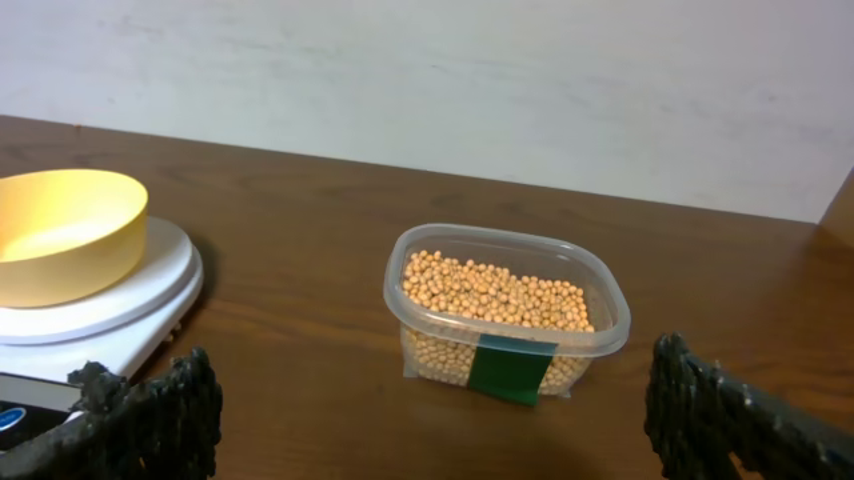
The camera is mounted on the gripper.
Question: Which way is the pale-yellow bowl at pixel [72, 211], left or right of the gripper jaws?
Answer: left

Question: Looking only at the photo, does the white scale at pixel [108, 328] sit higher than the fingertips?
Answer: yes

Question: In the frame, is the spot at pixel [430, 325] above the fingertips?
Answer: yes

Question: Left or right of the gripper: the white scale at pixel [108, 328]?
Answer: left

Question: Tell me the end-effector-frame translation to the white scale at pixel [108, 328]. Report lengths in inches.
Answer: left 7.9, down 3.7, forward 5.9

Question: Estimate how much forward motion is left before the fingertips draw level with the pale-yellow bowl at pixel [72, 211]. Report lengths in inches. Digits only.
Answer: 9.0

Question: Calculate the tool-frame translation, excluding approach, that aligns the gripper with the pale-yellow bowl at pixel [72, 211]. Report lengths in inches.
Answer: left 10.4, down 1.8

